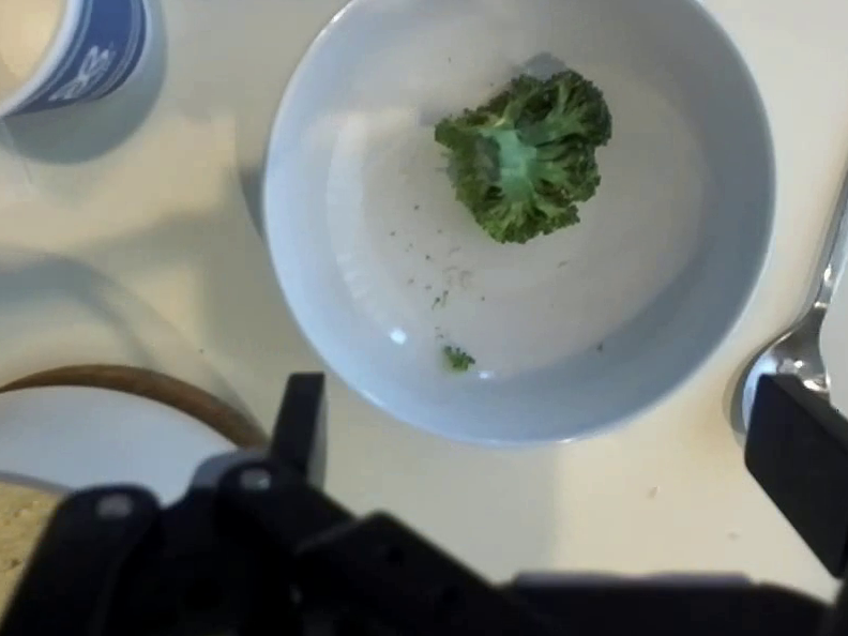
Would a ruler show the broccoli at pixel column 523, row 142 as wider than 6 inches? No.
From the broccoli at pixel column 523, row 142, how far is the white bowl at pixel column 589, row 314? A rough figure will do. 3 inches.
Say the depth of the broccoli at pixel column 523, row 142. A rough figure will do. 12 inches.
